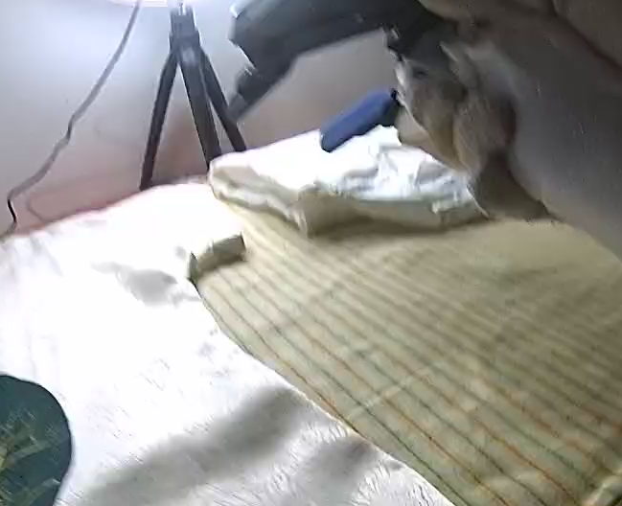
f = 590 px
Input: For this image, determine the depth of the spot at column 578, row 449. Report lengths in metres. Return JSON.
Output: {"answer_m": 0.176}
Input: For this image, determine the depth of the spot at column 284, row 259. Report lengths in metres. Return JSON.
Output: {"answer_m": 0.367}
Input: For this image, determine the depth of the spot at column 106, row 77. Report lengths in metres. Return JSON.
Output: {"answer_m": 0.602}
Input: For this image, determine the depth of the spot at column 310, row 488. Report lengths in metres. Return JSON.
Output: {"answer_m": 0.181}
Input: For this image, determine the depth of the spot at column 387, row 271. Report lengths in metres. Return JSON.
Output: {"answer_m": 0.326}
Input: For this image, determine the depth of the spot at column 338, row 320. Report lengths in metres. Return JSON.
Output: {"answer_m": 0.283}
